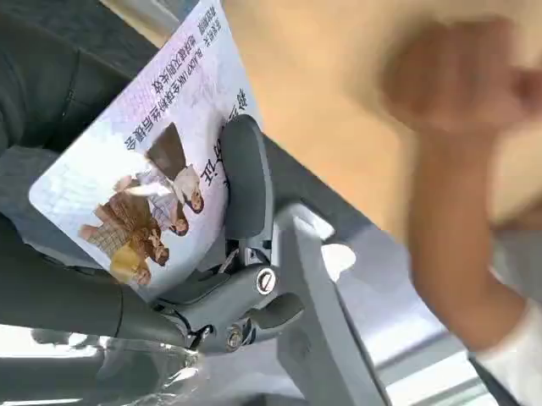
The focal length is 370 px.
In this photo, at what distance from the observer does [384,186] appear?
420 mm

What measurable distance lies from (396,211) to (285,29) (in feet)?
0.901

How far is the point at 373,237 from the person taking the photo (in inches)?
72.05

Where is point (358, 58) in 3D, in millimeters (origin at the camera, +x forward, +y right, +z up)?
(302, 70, 116)

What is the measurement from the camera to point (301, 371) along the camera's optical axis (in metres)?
1.166

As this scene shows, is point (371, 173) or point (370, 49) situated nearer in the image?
point (370, 49)

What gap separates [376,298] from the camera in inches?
89.98

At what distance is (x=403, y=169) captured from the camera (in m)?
0.408

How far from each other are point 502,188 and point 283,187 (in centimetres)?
101.2

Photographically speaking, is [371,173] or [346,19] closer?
[346,19]

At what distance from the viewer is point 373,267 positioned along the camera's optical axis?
2.035 meters

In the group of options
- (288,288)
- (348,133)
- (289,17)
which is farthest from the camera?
(288,288)

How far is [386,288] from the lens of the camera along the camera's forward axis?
7.297ft

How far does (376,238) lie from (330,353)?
2.745 feet

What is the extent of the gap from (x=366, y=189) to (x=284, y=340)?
972 mm

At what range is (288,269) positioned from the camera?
4.601 ft

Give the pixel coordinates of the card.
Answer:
[152,181]

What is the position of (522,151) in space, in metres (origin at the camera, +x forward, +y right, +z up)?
(0.423, 0.273, 0.056)
